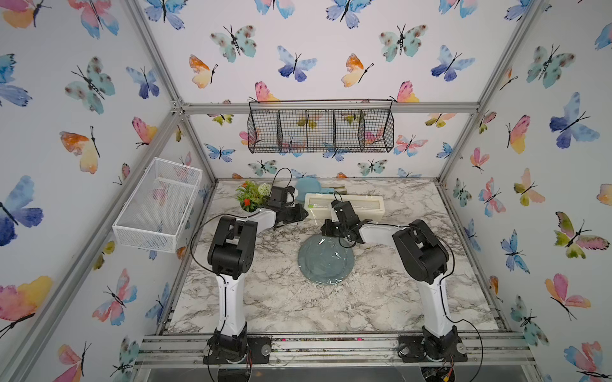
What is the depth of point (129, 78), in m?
0.741
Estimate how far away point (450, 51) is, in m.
0.823
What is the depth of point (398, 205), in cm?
113.6
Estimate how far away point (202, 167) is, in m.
1.166
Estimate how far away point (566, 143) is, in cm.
63.6
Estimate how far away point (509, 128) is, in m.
0.831
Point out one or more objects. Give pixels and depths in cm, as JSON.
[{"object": "aluminium front rail", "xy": [149, 350], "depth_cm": 76.5}]
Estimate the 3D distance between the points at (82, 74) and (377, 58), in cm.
84.9
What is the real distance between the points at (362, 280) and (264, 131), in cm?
72.2
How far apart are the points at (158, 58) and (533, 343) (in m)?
1.511
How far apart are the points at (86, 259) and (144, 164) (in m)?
0.312
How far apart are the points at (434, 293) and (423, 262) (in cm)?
10.0
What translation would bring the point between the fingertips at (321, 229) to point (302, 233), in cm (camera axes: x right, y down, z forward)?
-8.2, 1.7, 0.7
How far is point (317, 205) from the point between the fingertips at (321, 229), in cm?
10.2
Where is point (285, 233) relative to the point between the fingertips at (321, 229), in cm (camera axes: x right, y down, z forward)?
-15.2, 1.7, 0.7
